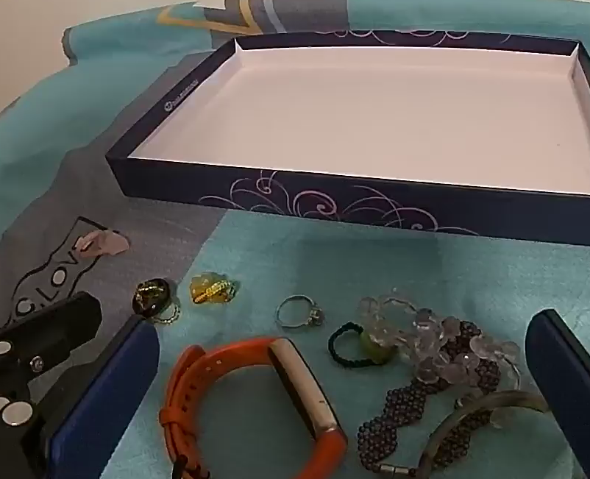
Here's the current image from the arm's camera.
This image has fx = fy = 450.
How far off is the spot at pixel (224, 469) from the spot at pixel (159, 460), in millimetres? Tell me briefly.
Around 28 millimeters, point to point.
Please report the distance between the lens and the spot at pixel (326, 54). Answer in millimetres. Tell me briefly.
The spot at pixel (326, 54) sits about 352 millimeters away.
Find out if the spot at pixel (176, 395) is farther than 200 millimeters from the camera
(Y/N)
N
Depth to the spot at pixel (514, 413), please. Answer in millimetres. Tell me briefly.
Roughly 141 millimeters from the viewpoint.
